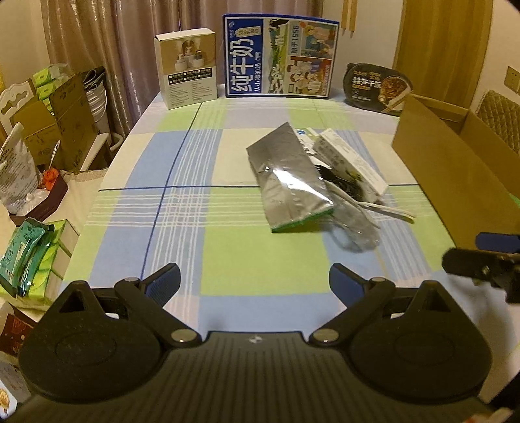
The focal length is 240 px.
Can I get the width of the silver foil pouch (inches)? roughly 3.0 inches
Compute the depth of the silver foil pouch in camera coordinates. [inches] roughly 11.7 inches
